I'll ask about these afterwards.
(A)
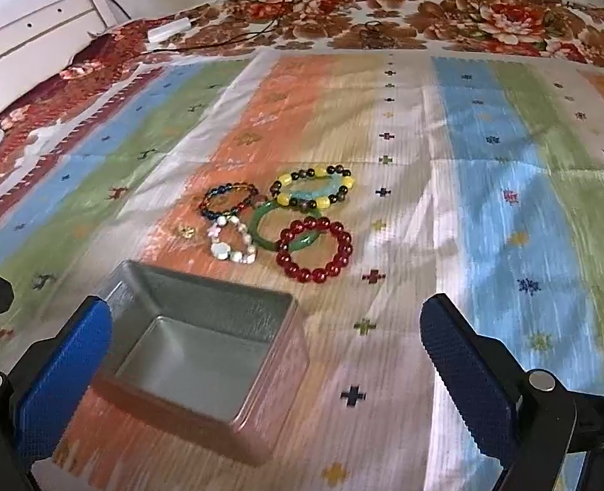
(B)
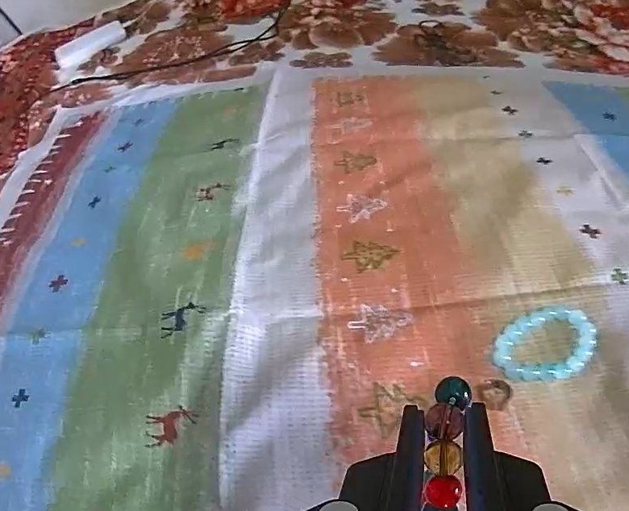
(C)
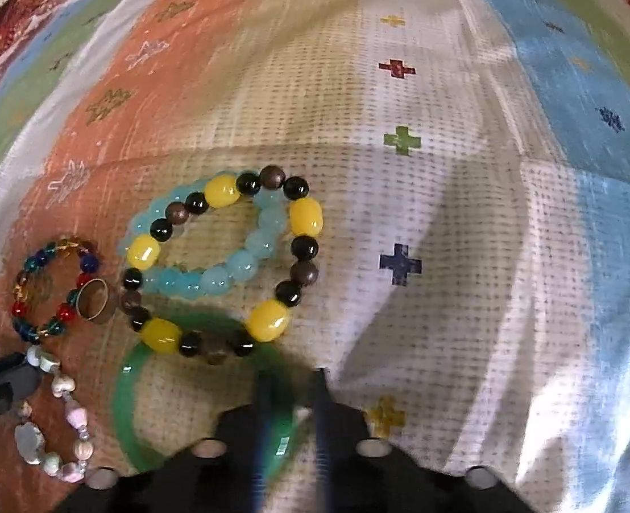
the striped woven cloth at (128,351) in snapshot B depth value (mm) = 336
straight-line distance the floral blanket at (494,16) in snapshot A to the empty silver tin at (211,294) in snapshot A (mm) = 949
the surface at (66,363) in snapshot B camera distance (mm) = 335
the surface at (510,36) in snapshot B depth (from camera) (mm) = 738
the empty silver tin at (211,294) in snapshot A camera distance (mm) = 260
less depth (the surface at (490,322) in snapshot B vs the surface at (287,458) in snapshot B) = surface at (287,458) in snapshot B
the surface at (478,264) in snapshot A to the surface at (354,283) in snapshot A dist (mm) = 113
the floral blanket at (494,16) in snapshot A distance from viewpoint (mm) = 758
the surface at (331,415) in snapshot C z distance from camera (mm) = 91
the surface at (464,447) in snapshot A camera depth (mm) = 210
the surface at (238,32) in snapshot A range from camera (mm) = 928
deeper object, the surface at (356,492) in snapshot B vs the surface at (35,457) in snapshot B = surface at (35,457) in snapshot B
